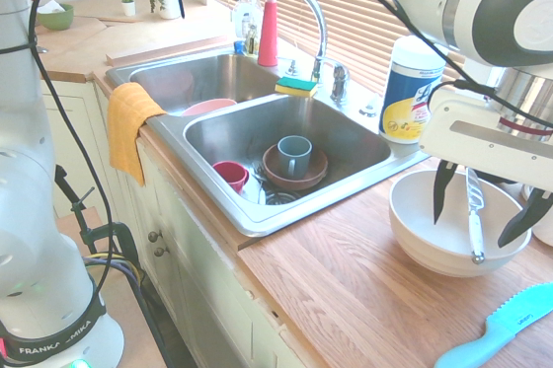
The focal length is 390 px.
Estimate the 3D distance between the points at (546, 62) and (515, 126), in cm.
8.4
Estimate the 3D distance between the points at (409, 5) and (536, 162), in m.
0.224
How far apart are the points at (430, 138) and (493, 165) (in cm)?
7.5
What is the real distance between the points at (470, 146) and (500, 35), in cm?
16.2
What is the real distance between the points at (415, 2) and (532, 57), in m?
0.135
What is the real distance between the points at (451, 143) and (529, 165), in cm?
8.3
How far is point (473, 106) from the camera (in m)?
0.438
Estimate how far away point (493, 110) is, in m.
0.431
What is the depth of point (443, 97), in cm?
46.0
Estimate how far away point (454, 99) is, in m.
0.445
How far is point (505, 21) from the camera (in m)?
0.320
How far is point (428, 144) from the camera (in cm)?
47.8
